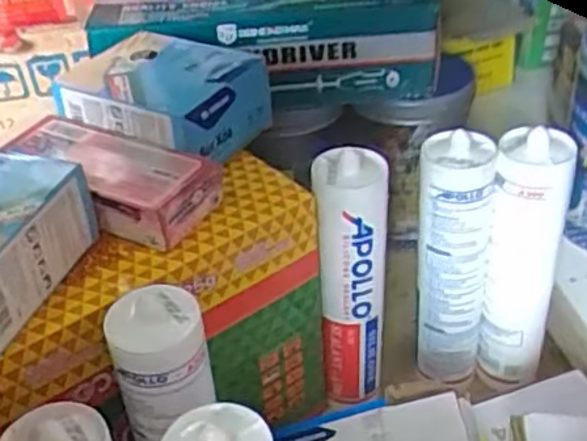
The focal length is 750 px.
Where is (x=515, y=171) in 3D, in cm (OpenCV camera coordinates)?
(14.5, -3.2, 48.8)

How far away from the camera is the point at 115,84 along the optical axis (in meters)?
0.485

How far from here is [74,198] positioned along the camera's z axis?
40.9 cm

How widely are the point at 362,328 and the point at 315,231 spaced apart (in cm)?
9.5

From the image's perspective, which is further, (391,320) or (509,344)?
(391,320)

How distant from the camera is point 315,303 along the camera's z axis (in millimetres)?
520

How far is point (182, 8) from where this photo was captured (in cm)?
63.1

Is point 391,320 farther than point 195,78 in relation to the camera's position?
Yes

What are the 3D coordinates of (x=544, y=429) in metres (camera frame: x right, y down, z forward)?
(0.147, 0.122, 0.439)

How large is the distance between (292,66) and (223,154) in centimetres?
15.1

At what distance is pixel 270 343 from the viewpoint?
50.2 cm

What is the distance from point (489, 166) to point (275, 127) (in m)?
0.211

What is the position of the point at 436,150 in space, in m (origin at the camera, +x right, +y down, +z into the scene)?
(0.095, -0.046, 0.495)

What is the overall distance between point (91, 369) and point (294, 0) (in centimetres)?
34.5

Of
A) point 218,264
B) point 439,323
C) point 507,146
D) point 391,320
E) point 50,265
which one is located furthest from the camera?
point 391,320

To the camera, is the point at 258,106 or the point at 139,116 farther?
the point at 258,106

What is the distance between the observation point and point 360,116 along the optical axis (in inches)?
25.41

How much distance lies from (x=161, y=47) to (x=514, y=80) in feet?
1.547

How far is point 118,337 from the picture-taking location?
1.204ft

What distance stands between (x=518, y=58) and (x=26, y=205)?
0.596m

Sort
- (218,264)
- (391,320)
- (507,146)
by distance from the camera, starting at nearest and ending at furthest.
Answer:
1. (218,264)
2. (507,146)
3. (391,320)

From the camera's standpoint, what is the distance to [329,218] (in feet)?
1.538

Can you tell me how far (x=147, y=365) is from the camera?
366 millimetres
